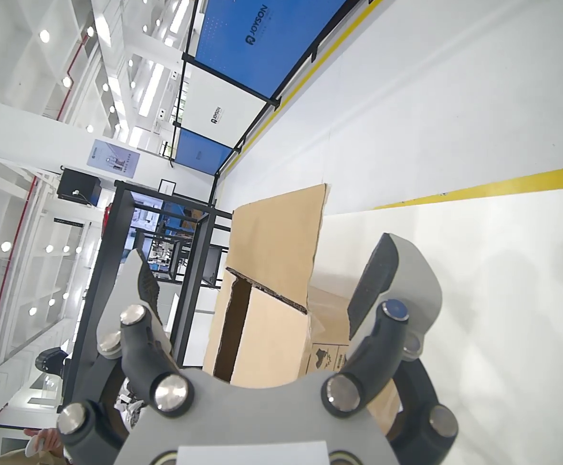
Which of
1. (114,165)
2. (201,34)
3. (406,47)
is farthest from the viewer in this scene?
(114,165)

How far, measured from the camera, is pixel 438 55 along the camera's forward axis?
0.838 metres

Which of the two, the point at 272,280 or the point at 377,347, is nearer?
the point at 377,347

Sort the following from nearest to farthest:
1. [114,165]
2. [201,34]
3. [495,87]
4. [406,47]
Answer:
1. [495,87]
2. [406,47]
3. [201,34]
4. [114,165]

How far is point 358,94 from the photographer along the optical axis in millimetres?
1189

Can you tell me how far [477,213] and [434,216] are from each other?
0.149ft

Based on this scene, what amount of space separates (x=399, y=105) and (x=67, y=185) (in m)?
3.378

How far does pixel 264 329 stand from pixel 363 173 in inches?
38.65

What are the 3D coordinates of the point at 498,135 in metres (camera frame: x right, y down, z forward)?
(0.648, -0.286, 0.654)

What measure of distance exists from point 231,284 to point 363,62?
4.592 feet

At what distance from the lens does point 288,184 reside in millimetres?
1650

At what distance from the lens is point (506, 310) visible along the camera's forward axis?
0.205 meters

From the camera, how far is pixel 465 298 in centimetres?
23.7

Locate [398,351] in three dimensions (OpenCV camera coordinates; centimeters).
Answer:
(3.3, 3.4, 6.6)

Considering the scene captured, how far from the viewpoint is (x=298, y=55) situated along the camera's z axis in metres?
1.575

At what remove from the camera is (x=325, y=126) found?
55.05 inches

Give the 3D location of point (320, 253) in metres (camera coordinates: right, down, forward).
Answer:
(0.074, 0.046, 0.455)

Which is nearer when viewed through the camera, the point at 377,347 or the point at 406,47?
the point at 377,347

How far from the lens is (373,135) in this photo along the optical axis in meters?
1.061

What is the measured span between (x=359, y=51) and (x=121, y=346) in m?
1.644

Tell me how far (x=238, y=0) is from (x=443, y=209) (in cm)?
183.7

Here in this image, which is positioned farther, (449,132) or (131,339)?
(449,132)

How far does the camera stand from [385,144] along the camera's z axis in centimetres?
99.5
